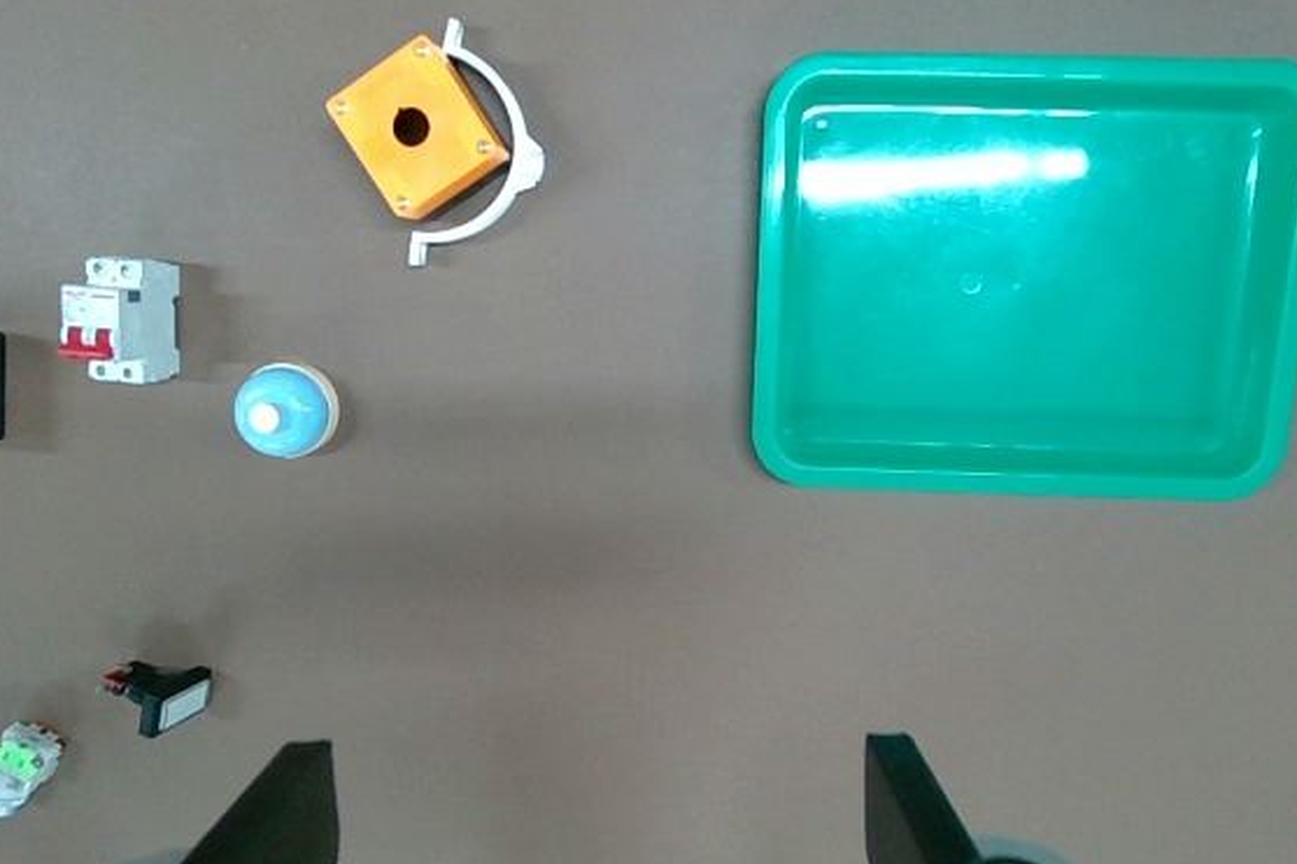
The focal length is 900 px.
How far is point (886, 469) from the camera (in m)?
0.56
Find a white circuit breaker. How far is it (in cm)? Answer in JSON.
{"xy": [119, 317], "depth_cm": 54.1}
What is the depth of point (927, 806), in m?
0.12
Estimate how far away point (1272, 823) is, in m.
0.62
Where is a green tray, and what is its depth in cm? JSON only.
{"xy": [1035, 264], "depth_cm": 56.4}
